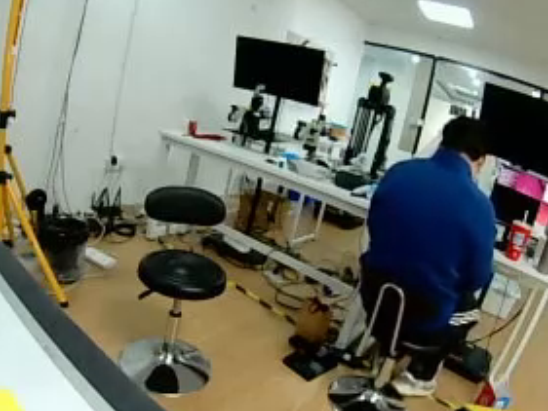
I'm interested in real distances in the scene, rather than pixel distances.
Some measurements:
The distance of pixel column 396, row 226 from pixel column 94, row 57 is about 2.29 metres.
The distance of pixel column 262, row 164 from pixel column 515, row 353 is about 1.54 metres.
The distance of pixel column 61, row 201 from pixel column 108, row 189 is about 0.41 metres.
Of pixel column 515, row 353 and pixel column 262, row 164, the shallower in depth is pixel column 515, row 353.
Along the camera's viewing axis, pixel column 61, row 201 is 2.65 metres out.
